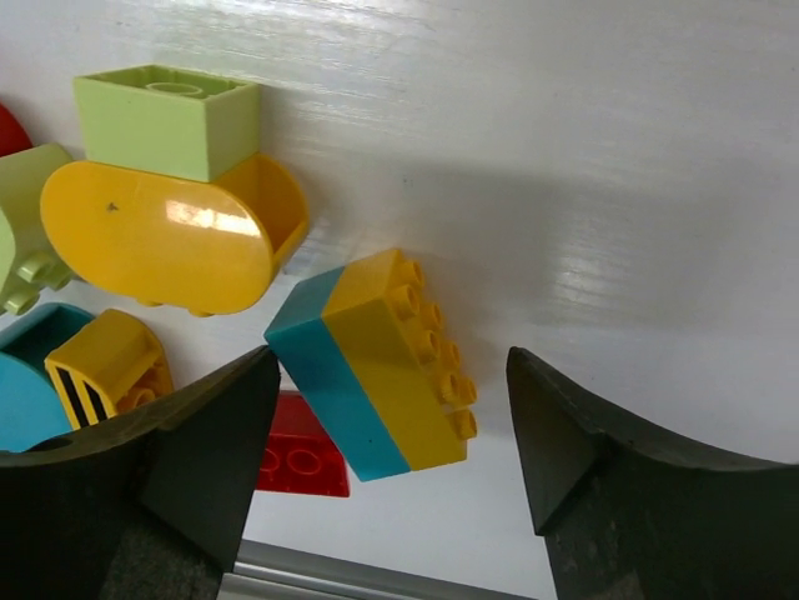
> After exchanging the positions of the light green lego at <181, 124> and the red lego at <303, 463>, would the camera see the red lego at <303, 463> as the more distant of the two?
no
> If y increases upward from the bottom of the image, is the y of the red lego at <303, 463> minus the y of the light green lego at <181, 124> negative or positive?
negative
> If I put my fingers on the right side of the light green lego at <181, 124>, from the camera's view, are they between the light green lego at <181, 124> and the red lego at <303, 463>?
yes
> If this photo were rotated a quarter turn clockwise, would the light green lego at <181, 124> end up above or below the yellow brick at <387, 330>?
above
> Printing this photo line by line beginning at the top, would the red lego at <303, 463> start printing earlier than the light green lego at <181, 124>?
no
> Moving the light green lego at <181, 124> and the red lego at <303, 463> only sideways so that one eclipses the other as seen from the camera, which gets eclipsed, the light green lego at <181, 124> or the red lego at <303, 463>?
the red lego
